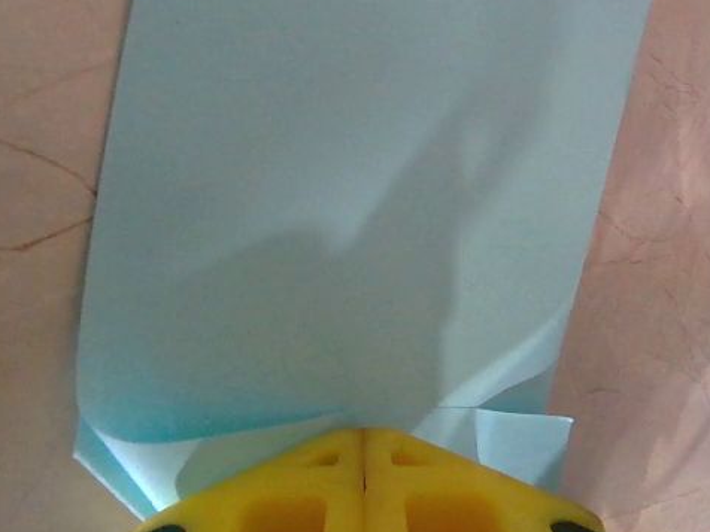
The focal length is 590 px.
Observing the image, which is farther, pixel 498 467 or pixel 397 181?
pixel 498 467

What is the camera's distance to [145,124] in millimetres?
65

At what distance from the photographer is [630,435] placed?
17.2 centimetres

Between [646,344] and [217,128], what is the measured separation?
5.74 inches

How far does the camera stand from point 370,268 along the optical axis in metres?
0.090

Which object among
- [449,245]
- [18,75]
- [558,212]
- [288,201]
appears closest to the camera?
[18,75]

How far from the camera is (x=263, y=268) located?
0.078 meters

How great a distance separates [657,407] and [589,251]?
0.076m

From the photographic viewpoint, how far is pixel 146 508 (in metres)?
0.074

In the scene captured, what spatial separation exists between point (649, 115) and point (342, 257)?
10.4 cm

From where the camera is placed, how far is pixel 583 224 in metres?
0.129

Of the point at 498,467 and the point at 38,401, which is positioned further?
the point at 498,467

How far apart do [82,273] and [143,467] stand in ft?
0.084

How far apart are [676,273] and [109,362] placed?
0.164m

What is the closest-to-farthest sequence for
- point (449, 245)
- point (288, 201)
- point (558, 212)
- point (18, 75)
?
point (18, 75), point (288, 201), point (449, 245), point (558, 212)

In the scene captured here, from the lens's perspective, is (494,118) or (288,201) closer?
(288,201)

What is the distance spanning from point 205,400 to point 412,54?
0.057 m

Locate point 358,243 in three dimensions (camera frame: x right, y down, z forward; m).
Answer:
(0.001, -0.003, 0.087)

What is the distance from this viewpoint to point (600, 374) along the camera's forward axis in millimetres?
152

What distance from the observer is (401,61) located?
0.281 feet

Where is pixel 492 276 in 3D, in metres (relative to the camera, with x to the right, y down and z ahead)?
(0.026, 0.002, 0.110)

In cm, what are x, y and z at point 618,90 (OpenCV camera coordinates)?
(5.9, -4.0, 12.9)

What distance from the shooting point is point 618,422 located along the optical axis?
0.164 meters
